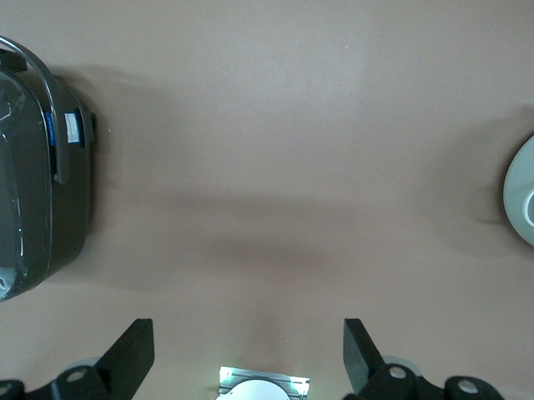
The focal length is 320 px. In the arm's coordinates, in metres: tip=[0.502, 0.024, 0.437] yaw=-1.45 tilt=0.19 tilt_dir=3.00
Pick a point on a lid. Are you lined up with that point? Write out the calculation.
Lid: pixel (25, 156)
Where the gripper would land: (275, 173)
Error right in the image ≈ -0.323 m
Error up in the image ≈ 0.057 m
Image right, in the arm's axes = (cos(yaw), sin(yaw)) = (cos(-1.45), sin(-1.45)) = (0.121, -0.993)
Image up, in the arm's axes = (-sin(yaw), cos(yaw)) = (0.993, 0.121)
Move = error right × image right + error up × image up = -0.323 × (0.121, -0.993) + 0.057 × (0.993, 0.121) = (0.018, 0.328) m
Goal = tip + move = (0.502, 0.024) + (0.018, 0.328) = (0.520, 0.352) m
Length of the move = √(0.018² + 0.328²) = 0.328 m
Lined up (within 0.02 m)? 0.328 ≥ 0.02, so no
